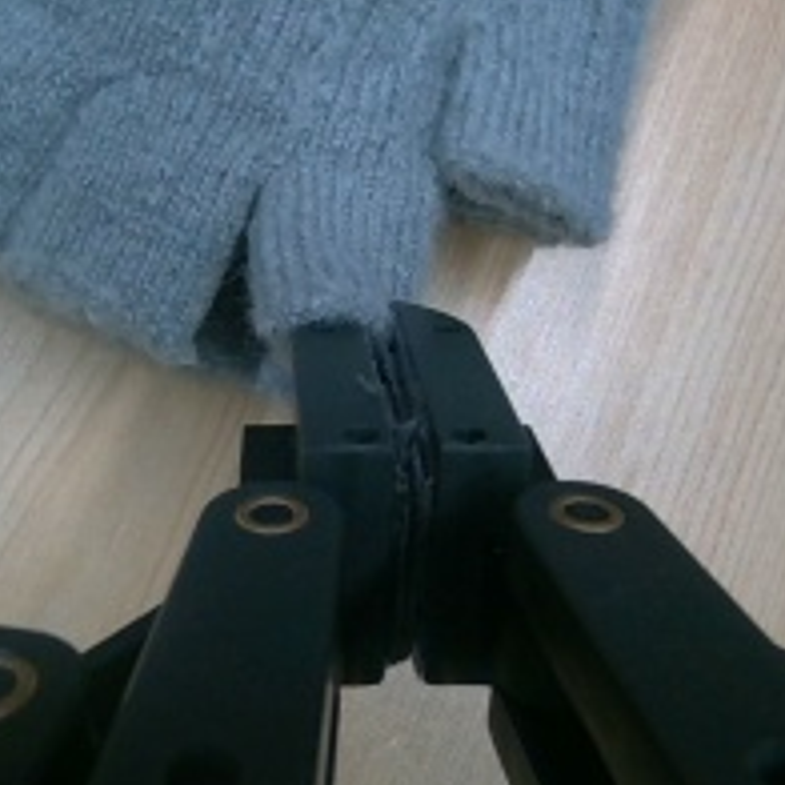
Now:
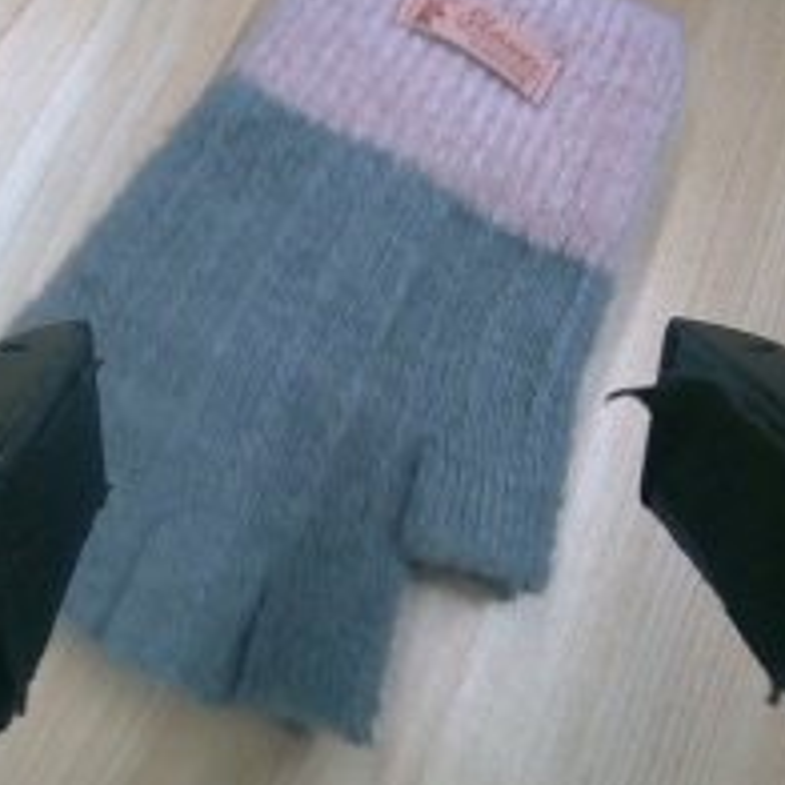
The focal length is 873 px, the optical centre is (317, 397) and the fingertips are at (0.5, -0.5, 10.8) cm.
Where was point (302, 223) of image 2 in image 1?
out of view
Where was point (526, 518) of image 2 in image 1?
[587, 149]
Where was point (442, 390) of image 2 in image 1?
out of view
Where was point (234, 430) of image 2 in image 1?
out of view
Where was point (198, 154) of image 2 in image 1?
out of view
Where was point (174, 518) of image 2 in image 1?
[121, 83]
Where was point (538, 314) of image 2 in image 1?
out of view
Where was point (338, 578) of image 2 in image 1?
[356, 191]
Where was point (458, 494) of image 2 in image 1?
[513, 101]
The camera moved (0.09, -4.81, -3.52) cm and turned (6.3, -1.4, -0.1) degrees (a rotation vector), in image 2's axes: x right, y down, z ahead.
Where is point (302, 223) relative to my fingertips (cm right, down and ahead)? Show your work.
In image 1: out of view, so can't triangulate
Depth ≈ 18.0 cm
Right of the camera = (x - centre x) · depth / focal length = (302 - 317) · 18.0 / 873 = -0.3 cm
Down from the camera = (y - centre y) · depth / focal length = (223 - 397) · 18.0 / 873 = -3.6 cm
From the fingertips = (right, down, depth) - fingertips = (-0.3, -3.6, 18.0) - (0.5, -0.5, 10.8) = (-0.8, -3.1, 7.2) cm
Between the fingers? no
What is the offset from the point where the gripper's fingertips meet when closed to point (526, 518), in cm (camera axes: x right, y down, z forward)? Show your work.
In image 1: (587, 149)
Lens distortion: small
With the camera's turn undone = (587, 149) rotated by (-6.3, 1.4, 0.1) degrees = (604, 249)
Shift in y = 249 - 518 = -269 px
Pixels from centre = 249 - 397 = -148 px
Depth = (focal length · move down - pixels from centre · move ahead) / shift = (873 · (-4.81) - (-148) · (-3.52)) / (-269) = (-4199.13 - 520.96) / (-269) = -4720.09 / (-269) = 17.5 cm
Right of the camera = (x - centre x) · depth / focal length = (526 - 317) · 17.5 / 873 = 4.2 cm
Down from the camera = (y - centre y) · depth / focal length = (518 - 397) · 17.5 / 873 = 2.4 cm
From the fingertips = (right, down, depth) - fingertips = (4.2, 2.4, 17.5) - (0.5, -0.5, 10.8) = (3.7, 2.9, 6.7) cm
Between the fingers? no
